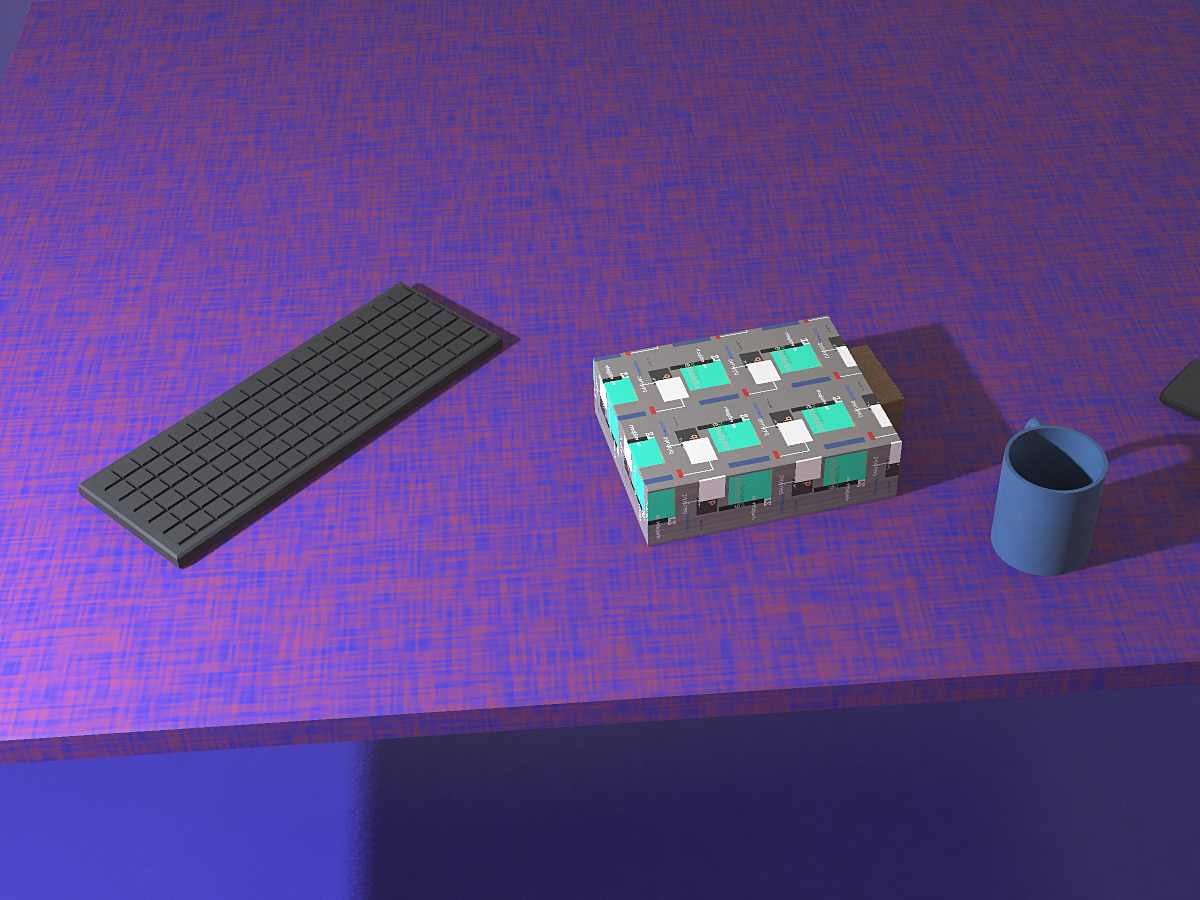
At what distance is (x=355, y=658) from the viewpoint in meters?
1.302

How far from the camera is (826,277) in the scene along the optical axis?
5.360 feet

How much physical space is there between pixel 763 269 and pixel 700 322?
0.325 feet

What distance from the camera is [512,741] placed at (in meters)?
2.193

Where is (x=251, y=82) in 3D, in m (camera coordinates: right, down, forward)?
(-0.377, -0.398, 1.926)

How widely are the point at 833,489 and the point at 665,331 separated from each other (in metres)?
0.265

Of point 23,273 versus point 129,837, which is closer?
point 23,273

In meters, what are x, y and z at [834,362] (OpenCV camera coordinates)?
(0.191, -0.071, 1.448)

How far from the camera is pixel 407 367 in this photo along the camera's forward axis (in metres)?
1.526

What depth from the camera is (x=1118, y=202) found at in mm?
1710

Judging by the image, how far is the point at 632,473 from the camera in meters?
1.385

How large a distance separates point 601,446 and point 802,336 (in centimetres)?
19.0

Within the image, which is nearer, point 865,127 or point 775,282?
point 775,282

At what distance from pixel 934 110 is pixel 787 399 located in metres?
0.567

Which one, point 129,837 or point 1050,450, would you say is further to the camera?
point 129,837

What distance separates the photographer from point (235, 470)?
4.703 ft

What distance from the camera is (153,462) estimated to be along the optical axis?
1443 mm
